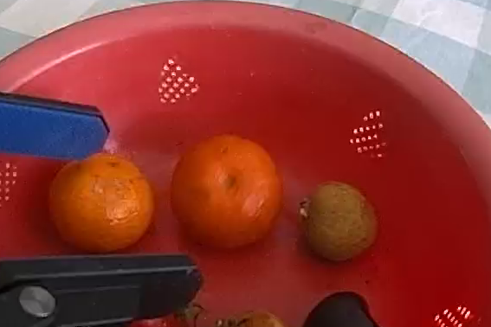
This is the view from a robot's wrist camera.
Operator: How much is the width of the brown fruit at (335,216)?
Robot: 2.7cm
